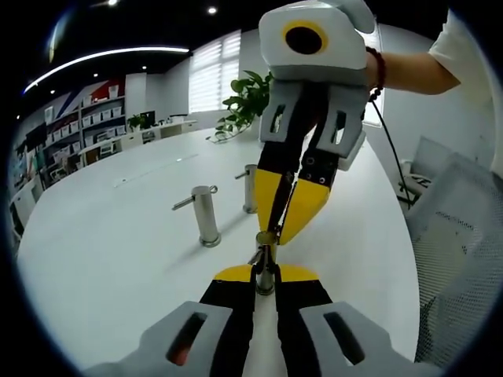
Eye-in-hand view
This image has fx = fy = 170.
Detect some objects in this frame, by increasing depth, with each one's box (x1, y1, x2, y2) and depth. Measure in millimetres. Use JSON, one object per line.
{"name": "green potted plant", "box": [215, 71, 272, 140], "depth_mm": 684}
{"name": "green potted plant", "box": [127, 115, 146, 132], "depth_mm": 2266}
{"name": "white window blind", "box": [189, 31, 241, 113], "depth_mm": 2721}

